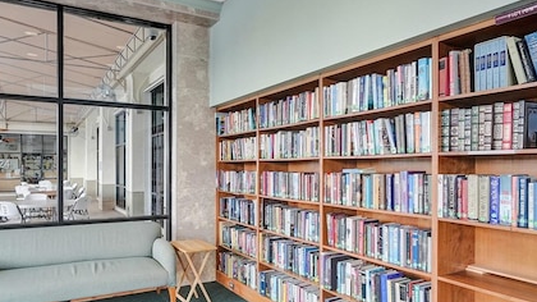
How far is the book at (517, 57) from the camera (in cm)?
194.0
